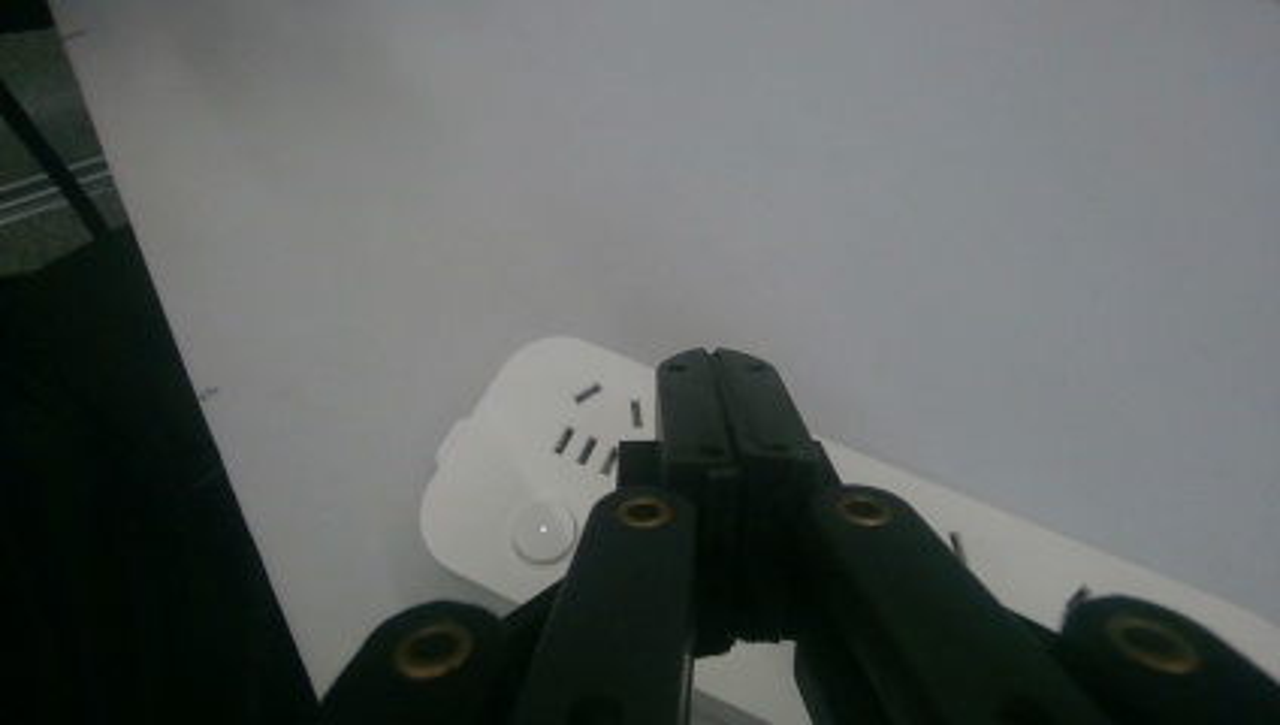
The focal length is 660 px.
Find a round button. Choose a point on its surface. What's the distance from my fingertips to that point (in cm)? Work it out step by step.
Where the fingertips would meet: pixel (691, 400), depth ≈ 11.2 cm
Round button: pixel (544, 533), depth ≈ 15.2 cm
Ahead = object depth - fingertip depth = 15.2 - 11.2 = 4.0 cm
Right of the fingertips ≈ -3.1 cm
Down from the fingertips ≈ 3.3 cm
Straight-line distance = sqrt(ahead^2 + right^2 + down^2) = sqrt(4.0^2 + (-3.1)^2 + 3.3^2) = 6.0 cm
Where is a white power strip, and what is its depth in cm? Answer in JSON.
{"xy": [526, 460], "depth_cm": 16.2}
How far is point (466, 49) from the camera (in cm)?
28.4
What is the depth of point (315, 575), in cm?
17.5
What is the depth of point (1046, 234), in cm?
24.9
